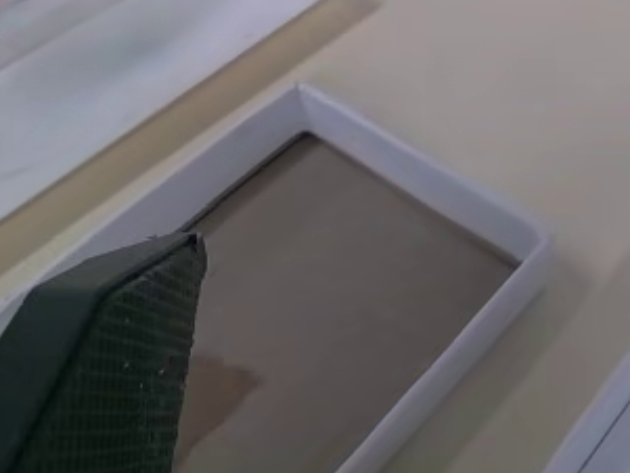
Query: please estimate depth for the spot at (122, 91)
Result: roughly 27.7 centimetres
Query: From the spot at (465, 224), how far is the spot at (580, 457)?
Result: roughly 7.1 centimetres
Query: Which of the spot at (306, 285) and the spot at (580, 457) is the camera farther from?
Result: the spot at (306, 285)
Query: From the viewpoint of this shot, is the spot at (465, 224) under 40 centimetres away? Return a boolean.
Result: true
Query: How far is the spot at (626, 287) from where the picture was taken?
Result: roughly 20.3 centimetres
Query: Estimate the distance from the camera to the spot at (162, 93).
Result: roughly 27.3 centimetres
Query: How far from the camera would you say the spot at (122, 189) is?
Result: roughly 25.1 centimetres
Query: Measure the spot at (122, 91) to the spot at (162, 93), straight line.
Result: roughly 1.4 centimetres
